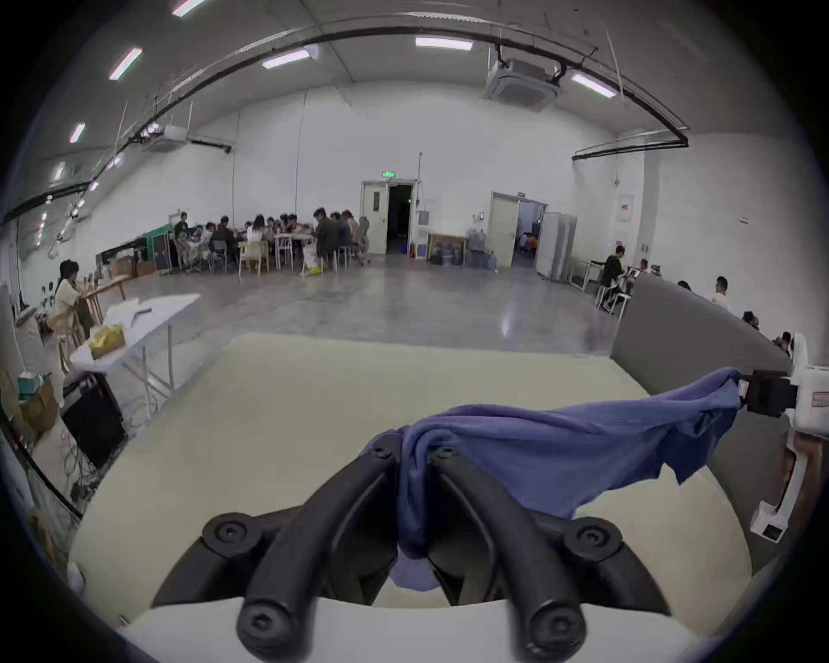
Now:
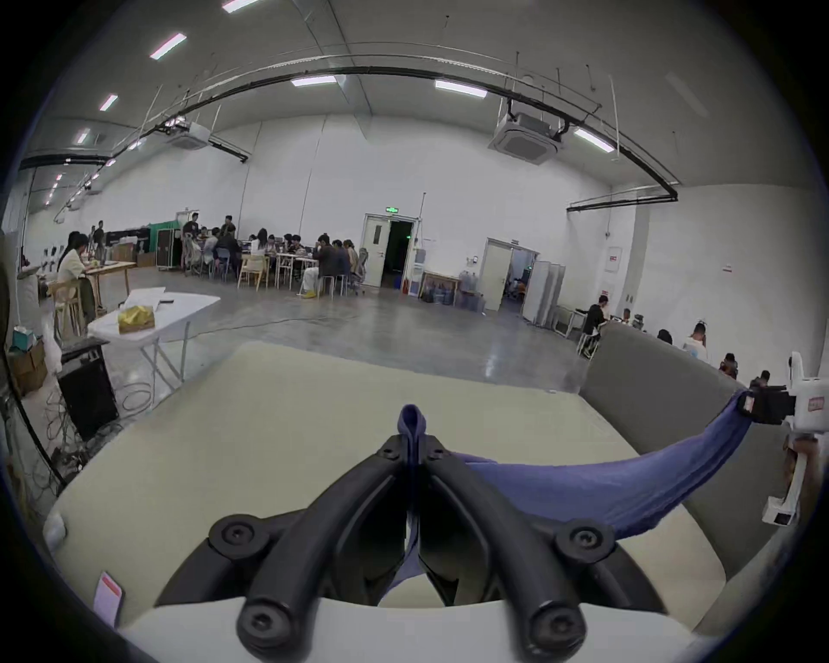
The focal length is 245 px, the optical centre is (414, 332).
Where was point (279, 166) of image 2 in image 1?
[265, 149]
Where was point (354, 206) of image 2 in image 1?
[349, 175]
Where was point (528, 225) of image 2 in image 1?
[533, 176]
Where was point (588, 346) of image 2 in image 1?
[607, 299]
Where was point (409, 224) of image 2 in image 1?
[409, 187]
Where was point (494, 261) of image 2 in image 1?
[501, 216]
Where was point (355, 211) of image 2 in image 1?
[350, 181]
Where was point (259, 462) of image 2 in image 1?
[246, 482]
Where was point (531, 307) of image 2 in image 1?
[544, 261]
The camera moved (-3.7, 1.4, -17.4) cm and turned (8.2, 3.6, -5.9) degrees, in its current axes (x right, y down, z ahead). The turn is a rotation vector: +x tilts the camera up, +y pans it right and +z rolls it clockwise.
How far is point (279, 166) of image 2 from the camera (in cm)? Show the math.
Same point in image 1: (265, 149)
Lens distortion: too large to triangulate
Estimated depth ≈ 571.2 cm
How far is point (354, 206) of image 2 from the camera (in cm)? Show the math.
Same point in image 1: (349, 175)
Lens distortion: too large to triangulate
Estimated depth ≈ 631.7 cm
